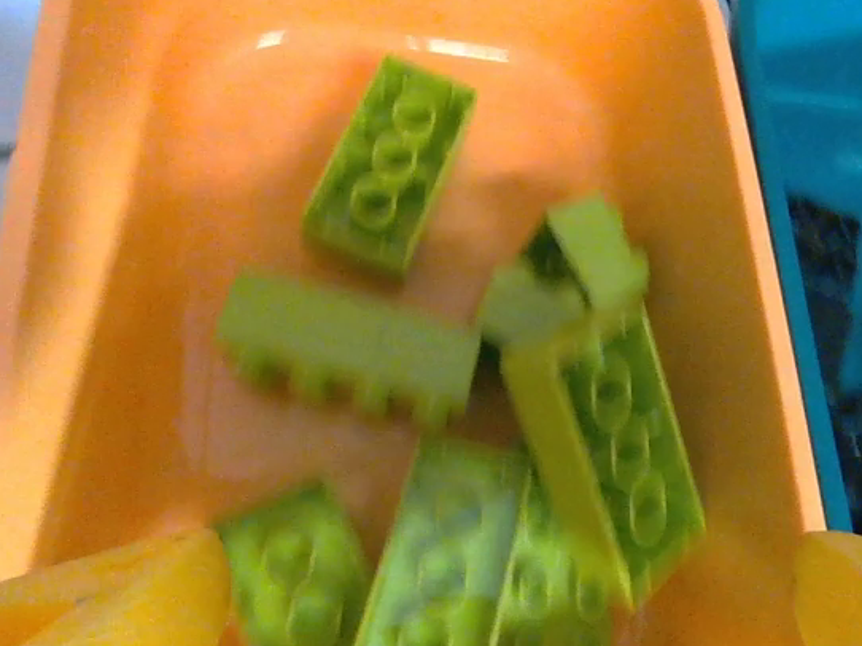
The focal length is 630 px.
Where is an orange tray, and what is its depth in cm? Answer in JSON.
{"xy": [201, 73], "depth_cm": 19.2}
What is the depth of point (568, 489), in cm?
14.9
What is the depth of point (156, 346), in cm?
16.8
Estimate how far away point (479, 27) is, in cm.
21.6
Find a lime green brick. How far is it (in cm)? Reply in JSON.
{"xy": [299, 568], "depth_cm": 15.6}
